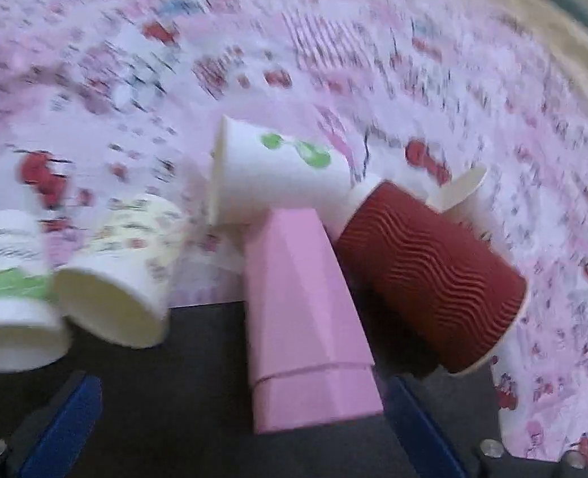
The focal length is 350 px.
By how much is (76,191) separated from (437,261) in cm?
24.5

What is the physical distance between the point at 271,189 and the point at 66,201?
14.8cm

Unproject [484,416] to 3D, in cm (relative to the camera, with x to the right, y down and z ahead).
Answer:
(16.0, 13.4, 22.3)

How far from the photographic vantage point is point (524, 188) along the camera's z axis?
12.84 inches

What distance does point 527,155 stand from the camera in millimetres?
359

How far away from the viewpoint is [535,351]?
0.24 meters

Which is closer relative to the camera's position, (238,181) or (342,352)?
(342,352)

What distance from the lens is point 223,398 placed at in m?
0.19

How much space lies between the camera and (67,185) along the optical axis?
0.21m

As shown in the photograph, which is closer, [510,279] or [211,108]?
[510,279]

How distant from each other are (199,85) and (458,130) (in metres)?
0.27

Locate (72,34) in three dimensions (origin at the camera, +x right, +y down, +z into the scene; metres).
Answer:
(-0.227, -0.234, 0.276)

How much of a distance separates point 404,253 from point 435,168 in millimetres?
142

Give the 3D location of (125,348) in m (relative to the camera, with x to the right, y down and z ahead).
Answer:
(-0.101, 0.065, 0.184)

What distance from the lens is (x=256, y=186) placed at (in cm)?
18.9

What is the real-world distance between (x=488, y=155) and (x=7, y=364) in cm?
45.8

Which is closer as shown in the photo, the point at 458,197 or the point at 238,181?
the point at 238,181

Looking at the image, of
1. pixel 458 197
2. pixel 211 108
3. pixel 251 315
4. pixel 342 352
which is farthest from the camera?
pixel 211 108

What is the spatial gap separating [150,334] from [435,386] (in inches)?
7.79

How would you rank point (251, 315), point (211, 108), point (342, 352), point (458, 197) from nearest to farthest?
1. point (342, 352)
2. point (251, 315)
3. point (458, 197)
4. point (211, 108)

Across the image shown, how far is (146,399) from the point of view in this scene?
175mm

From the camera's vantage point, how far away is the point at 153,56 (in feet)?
0.96

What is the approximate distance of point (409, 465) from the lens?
194 mm
